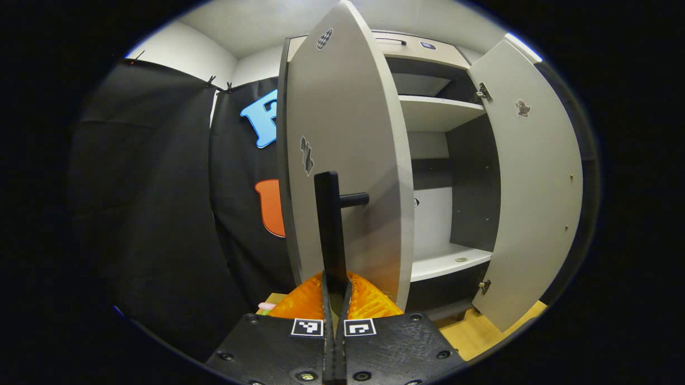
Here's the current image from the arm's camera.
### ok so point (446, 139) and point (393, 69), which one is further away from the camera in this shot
Point (446, 139)

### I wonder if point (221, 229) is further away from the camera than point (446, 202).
Yes

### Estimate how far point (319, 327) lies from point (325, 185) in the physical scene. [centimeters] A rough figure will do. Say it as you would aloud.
Nine centimetres

